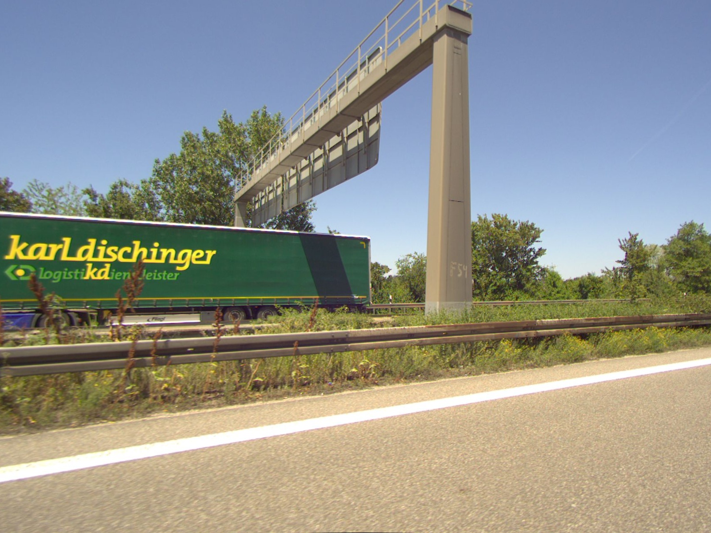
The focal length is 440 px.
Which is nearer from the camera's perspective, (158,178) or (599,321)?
(599,321)

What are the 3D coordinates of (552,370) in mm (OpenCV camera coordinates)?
(3206, 1622, 7061)

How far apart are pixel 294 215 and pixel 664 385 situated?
28.6 meters

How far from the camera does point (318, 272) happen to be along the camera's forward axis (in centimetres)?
2025

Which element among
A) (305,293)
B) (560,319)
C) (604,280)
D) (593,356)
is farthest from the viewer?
(604,280)

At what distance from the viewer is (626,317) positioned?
983 centimetres

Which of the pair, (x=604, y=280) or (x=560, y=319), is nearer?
(x=560, y=319)

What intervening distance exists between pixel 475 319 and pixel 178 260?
13436mm

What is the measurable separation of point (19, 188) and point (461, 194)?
2950cm

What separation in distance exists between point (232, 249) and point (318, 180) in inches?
181

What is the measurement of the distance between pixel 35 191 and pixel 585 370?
31.7 m

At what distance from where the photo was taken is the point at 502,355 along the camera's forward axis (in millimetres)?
7800

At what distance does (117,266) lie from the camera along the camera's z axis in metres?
5.01

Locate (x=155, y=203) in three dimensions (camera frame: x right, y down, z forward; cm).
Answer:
(-1250, -379, 2763)

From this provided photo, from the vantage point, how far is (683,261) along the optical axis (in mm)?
53505

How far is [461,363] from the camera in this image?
7.32 metres

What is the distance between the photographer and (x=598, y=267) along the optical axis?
186 ft

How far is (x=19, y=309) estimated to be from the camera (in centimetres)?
1509

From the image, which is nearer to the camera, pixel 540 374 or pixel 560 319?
pixel 540 374

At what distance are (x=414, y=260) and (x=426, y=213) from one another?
28.1 meters

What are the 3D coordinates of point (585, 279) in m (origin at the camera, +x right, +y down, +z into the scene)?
(24.63, 1.28, 46.33)

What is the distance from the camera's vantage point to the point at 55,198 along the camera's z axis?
27706 mm

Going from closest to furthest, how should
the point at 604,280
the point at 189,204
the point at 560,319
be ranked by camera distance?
the point at 560,319, the point at 189,204, the point at 604,280
